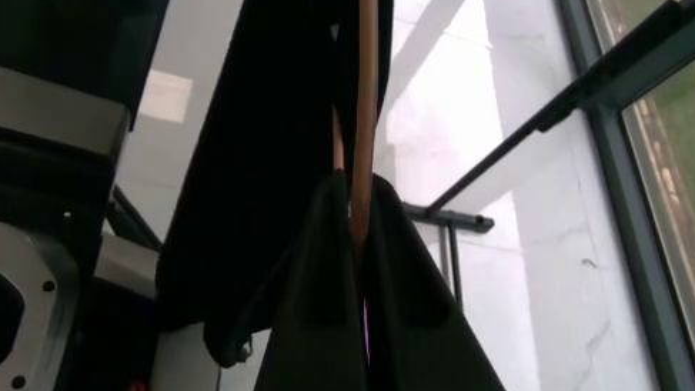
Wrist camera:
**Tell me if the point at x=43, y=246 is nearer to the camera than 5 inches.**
No

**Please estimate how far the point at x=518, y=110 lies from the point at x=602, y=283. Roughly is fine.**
About 25 inches.

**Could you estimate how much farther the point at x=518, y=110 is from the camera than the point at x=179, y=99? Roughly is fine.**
Around 19 inches, I think.

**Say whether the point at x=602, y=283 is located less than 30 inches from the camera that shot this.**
No

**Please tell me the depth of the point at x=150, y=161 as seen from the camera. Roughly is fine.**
It's 43 inches away.

